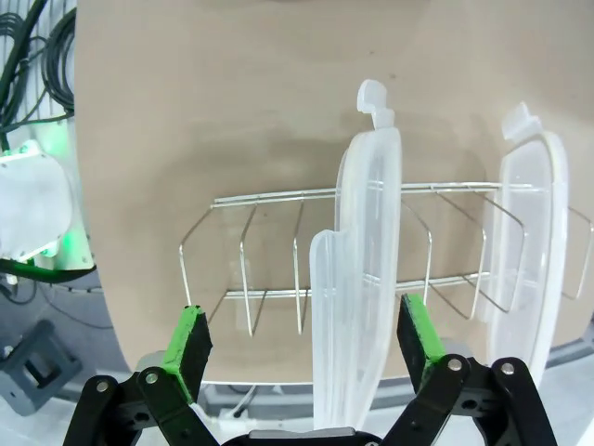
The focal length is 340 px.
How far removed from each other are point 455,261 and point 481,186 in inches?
2.96

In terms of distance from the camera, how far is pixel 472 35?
0.24 meters

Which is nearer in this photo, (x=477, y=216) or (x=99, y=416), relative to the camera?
(x=99, y=416)

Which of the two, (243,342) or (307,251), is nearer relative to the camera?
(307,251)

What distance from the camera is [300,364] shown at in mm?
331

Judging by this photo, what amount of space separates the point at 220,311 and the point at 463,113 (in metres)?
0.29

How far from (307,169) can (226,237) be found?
3.62 inches

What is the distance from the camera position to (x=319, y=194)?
280mm

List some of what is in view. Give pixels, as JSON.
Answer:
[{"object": "wire rack", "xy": [269, 251]}]

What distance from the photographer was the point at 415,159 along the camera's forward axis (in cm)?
27.1

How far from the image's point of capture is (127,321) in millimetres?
325

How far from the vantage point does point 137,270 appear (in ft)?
1.01

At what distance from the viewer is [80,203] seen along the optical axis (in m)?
0.43

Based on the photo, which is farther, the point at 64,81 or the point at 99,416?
the point at 64,81

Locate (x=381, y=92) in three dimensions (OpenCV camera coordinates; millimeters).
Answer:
(69, -113, 254)

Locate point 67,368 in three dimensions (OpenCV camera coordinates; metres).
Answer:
(-1.193, 0.712, 1.358)

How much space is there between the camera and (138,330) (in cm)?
32.7
